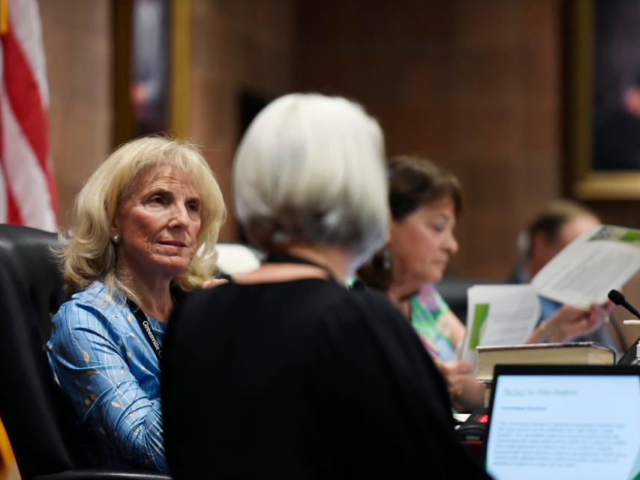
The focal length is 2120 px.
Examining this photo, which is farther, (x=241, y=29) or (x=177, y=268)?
(x=241, y=29)

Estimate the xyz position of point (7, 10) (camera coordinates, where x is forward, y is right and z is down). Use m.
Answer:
(7.66, -1.13, -0.83)

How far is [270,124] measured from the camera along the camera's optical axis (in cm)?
306

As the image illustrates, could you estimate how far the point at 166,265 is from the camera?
5106mm

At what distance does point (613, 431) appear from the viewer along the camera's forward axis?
136 inches

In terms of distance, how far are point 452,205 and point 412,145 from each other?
7.96 meters

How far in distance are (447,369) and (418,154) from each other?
8.68 m

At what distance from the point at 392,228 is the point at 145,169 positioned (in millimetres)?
2174

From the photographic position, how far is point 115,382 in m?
4.52

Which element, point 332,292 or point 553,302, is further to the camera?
point 553,302

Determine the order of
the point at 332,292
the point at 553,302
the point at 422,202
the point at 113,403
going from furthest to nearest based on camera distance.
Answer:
the point at 553,302 > the point at 422,202 > the point at 113,403 > the point at 332,292

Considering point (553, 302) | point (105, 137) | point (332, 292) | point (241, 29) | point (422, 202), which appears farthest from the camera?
point (241, 29)

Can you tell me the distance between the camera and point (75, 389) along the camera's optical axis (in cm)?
457

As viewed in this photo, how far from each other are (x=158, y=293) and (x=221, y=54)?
8.23 metres

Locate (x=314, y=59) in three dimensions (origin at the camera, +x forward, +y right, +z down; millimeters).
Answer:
(15641, -39, -1332)

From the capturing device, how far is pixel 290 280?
3018 millimetres

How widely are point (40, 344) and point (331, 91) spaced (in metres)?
10.9

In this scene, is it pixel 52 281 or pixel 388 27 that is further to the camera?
pixel 388 27

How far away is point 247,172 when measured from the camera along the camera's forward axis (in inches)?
120

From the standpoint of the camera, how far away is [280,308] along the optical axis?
298cm

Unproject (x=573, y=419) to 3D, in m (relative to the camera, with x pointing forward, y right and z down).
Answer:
(3.48, 0.42, 0.30)

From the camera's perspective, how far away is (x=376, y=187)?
2.99m

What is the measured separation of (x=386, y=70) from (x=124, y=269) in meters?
10.4
